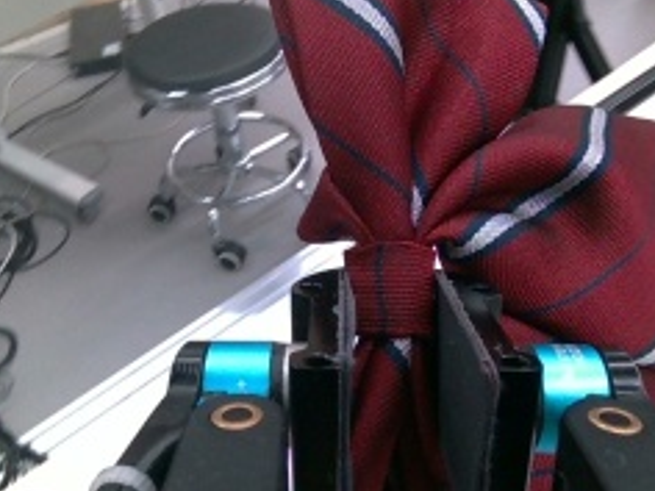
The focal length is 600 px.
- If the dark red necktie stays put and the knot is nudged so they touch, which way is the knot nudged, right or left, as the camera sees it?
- right
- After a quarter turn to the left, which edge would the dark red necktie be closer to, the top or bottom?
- top
